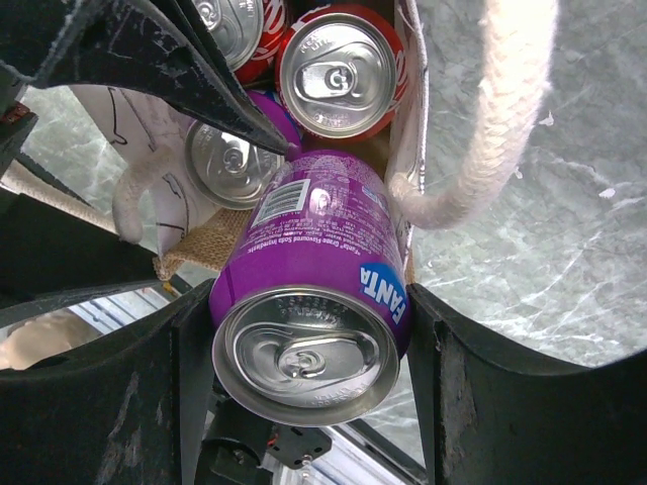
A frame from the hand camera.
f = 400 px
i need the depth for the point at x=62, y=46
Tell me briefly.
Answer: The point at x=62, y=46 has a depth from the camera of 3.1 inches.
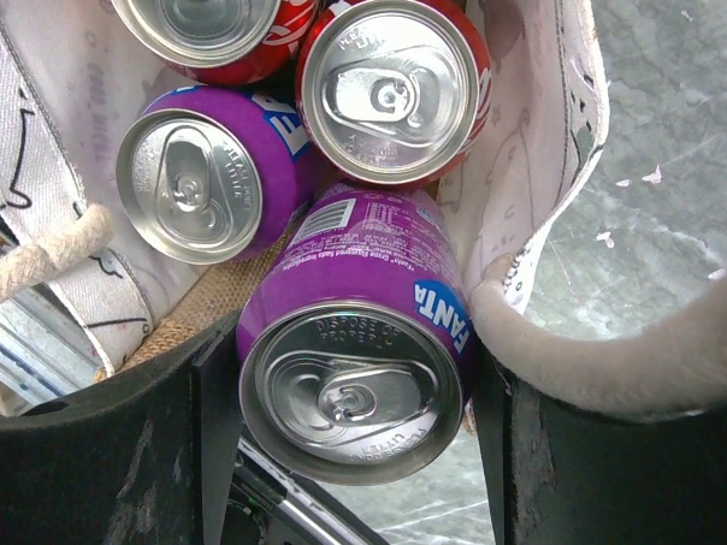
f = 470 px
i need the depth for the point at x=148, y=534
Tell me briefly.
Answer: The point at x=148, y=534 has a depth from the camera of 1.9 inches.
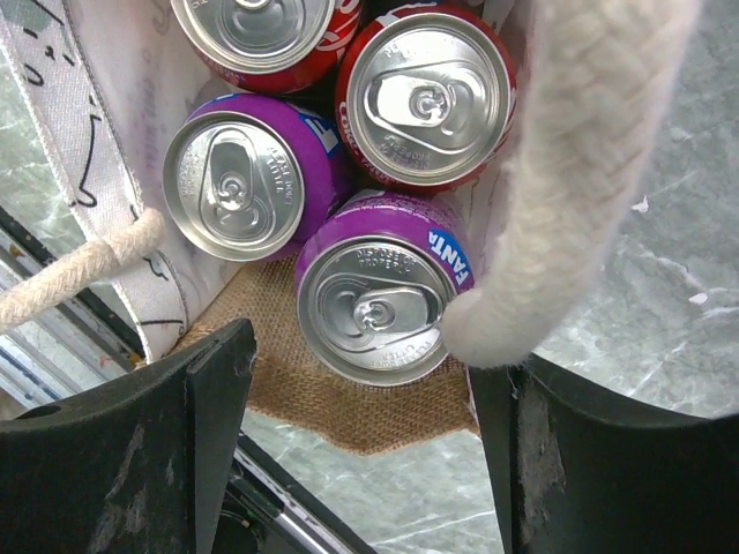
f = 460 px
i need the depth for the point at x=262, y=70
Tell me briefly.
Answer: The point at x=262, y=70 has a depth from the camera of 5.9 inches.
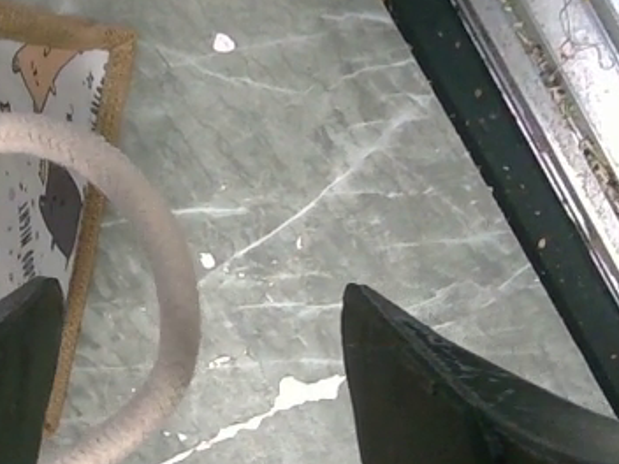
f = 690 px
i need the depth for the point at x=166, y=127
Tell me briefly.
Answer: The point at x=166, y=127 has a depth from the camera of 13.1 inches.
